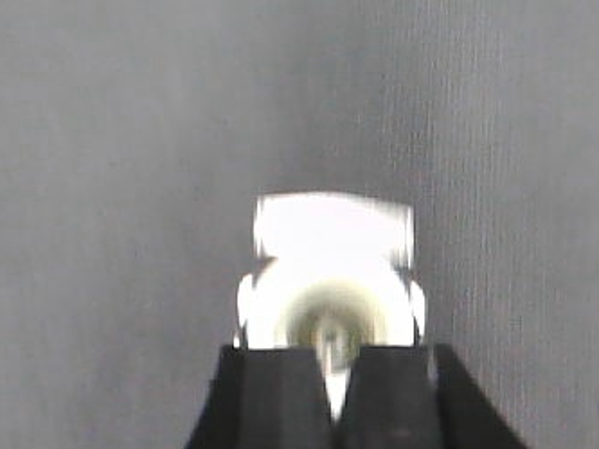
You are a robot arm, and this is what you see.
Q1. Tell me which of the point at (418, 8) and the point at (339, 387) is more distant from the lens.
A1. the point at (418, 8)

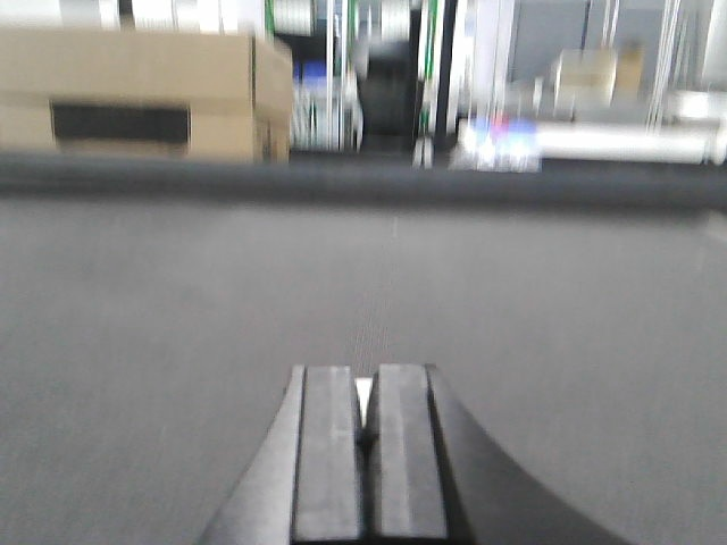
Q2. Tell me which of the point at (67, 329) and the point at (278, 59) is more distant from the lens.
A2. the point at (278, 59)

